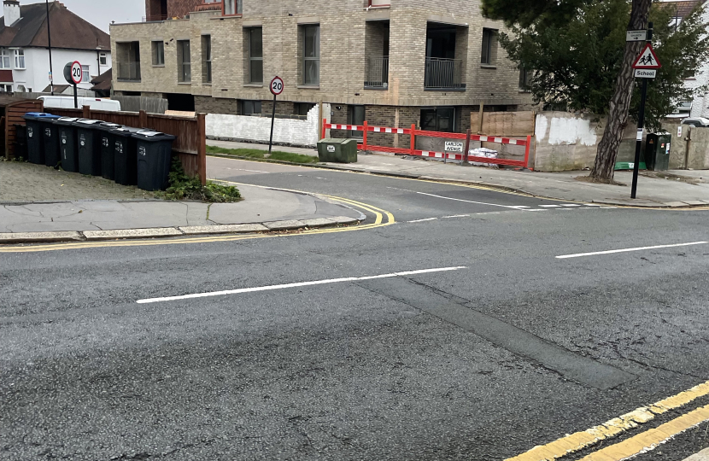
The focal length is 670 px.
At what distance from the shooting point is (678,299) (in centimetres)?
784

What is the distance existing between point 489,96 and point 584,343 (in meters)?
27.7

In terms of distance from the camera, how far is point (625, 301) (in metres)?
7.64

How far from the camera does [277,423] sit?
14.5ft

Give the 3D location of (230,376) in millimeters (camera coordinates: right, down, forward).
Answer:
(-945, 1114, 5129)

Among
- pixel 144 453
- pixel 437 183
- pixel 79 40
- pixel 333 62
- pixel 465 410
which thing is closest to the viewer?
pixel 144 453

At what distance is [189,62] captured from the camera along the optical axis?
38.7 metres

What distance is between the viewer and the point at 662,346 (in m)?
6.23

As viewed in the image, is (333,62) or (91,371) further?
(333,62)

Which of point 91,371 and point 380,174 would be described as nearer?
point 91,371

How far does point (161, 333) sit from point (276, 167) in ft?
56.6

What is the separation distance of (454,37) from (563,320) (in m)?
27.5

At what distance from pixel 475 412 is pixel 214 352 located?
86.7 inches

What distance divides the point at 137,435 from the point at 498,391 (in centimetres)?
260

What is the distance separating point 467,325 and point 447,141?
19274 mm

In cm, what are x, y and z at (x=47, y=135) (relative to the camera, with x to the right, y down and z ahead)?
(-741, -230, 1627)

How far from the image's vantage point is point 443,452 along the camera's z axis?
13.8ft

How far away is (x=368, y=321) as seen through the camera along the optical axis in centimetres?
654

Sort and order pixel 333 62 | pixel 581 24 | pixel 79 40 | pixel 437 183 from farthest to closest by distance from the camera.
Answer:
pixel 79 40 > pixel 333 62 > pixel 581 24 > pixel 437 183

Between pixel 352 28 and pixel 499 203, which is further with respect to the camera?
pixel 352 28

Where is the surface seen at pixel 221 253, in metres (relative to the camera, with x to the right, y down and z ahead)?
(-1.84, 0.31, 9.32)

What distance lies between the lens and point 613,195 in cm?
1895

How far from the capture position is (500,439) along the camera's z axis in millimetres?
4387
